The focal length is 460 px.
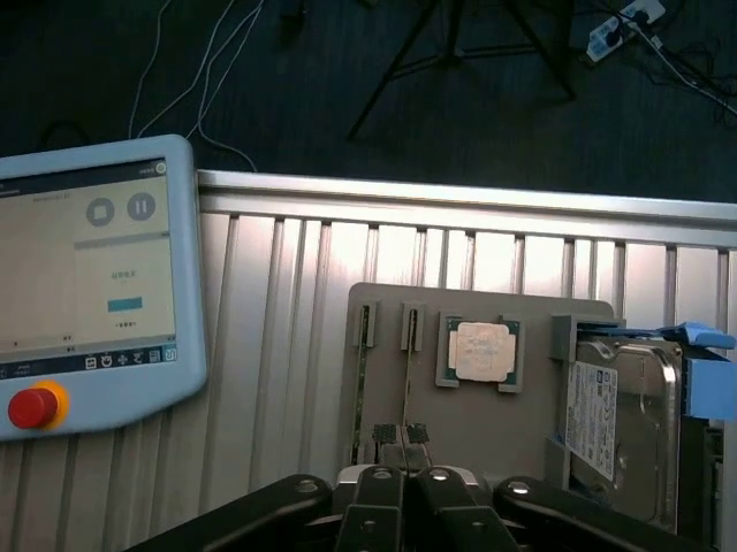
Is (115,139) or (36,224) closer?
(36,224)

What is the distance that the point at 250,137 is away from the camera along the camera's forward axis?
1.27 metres

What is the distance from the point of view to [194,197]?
36.4 centimetres

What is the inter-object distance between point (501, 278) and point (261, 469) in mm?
248

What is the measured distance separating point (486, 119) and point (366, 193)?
95.8 cm

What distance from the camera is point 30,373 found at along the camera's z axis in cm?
35.1

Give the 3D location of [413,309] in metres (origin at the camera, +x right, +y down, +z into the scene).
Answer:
(0.035, 0.021, 0.337)

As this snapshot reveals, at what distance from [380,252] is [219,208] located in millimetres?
144

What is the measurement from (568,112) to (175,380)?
121.3 centimetres

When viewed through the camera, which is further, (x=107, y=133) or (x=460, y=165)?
(x=107, y=133)

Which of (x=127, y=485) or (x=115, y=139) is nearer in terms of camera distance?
(x=127, y=485)

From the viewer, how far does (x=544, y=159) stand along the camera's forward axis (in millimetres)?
1184

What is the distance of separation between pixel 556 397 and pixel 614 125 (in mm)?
1100

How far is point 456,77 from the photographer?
123.0 cm

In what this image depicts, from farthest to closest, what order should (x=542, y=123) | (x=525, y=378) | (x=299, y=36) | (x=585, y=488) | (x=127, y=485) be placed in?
(x=299, y=36)
(x=542, y=123)
(x=127, y=485)
(x=525, y=378)
(x=585, y=488)

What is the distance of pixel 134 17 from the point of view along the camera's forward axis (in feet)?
4.48

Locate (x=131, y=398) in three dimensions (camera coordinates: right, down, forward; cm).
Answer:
(-17.9, 8.9, 34.2)

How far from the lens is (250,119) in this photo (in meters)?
1.28

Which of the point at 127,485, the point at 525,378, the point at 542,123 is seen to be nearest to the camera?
the point at 525,378

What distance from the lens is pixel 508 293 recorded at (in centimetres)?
35.9

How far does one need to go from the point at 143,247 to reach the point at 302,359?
0.15 meters

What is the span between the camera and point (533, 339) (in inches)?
13.89

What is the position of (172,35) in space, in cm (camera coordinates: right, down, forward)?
(-58.6, -74.2, 134.8)
